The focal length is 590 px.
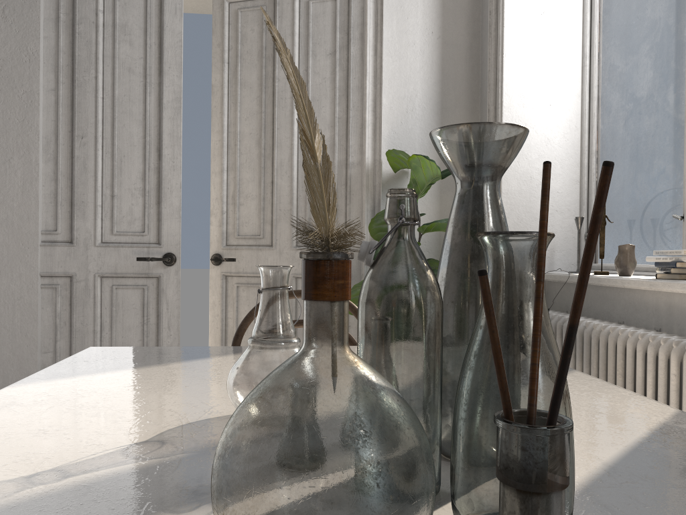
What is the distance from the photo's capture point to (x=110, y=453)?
69 centimetres

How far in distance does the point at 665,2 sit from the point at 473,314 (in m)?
2.71

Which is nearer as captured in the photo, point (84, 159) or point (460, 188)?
point (460, 188)

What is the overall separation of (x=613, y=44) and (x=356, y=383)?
3288mm

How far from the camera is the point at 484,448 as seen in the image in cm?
46

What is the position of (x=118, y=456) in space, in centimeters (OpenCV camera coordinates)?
(-26, 22, 68)

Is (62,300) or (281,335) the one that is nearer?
(281,335)

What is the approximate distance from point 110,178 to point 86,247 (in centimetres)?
42

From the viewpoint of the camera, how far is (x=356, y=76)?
11.8 ft

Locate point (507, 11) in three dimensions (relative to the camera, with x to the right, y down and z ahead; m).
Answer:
(0.91, -1.39, 3.28)

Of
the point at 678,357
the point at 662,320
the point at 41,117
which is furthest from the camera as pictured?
the point at 41,117

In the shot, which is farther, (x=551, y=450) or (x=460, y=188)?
(x=460, y=188)

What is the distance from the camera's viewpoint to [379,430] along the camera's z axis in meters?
0.37

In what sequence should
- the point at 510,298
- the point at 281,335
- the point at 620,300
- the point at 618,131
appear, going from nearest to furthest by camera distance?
1. the point at 510,298
2. the point at 281,335
3. the point at 620,300
4. the point at 618,131

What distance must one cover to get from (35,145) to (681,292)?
3304mm

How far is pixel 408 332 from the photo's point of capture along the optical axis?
557mm

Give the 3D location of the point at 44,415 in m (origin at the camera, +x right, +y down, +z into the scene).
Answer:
(-0.43, 0.22, 0.85)

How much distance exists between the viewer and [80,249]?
3.43m

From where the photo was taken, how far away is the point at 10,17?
11.0ft

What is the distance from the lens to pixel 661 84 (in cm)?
271

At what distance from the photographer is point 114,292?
3.46m

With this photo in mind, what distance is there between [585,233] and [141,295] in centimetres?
256

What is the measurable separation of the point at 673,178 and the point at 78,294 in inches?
124
